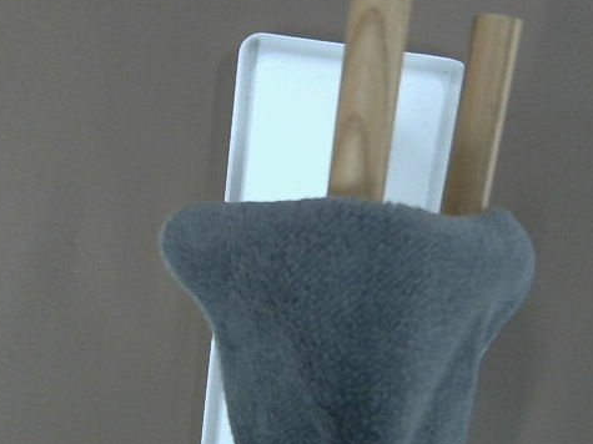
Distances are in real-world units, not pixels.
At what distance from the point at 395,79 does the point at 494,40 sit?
0.05 meters

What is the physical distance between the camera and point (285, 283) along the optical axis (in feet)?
0.38

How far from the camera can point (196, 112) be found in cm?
26.7

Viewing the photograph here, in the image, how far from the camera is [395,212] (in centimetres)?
11.6

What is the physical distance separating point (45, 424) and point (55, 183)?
4.68 inches

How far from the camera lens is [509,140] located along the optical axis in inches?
11.03

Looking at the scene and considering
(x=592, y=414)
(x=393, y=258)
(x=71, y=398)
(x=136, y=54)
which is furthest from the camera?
(x=592, y=414)

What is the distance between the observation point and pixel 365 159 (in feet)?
0.45

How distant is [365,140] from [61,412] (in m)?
0.23

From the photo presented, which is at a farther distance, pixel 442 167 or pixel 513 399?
pixel 513 399

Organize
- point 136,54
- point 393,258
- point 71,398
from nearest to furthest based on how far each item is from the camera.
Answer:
point 393,258 < point 136,54 < point 71,398

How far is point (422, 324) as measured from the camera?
0.11 m

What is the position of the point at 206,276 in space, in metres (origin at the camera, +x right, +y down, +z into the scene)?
(-0.019, 0.012, 0.127)

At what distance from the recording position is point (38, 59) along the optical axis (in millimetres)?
259

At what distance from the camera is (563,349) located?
0.30 m

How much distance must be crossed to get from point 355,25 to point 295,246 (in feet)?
0.18

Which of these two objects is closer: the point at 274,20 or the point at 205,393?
the point at 274,20

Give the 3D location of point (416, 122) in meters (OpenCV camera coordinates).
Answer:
(0.057, -0.047, 0.273)

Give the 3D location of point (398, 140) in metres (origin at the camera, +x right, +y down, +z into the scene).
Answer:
(0.049, -0.039, 0.274)

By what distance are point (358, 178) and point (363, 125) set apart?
0.042 feet

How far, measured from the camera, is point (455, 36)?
0.884 ft

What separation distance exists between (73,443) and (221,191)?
0.479ft

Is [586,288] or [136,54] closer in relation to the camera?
[136,54]
